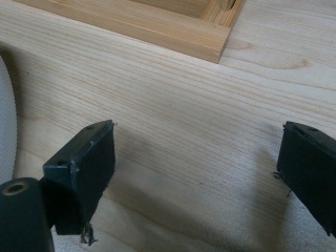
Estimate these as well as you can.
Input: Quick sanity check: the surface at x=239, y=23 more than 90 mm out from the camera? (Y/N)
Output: Y.
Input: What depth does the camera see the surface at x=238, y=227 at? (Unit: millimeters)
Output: 92
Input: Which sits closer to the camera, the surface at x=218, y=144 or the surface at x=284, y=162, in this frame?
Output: surface at x=284, y=162
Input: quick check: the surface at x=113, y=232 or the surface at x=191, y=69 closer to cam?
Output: surface at x=113, y=232
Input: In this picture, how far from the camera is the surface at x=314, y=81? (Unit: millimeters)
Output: 125
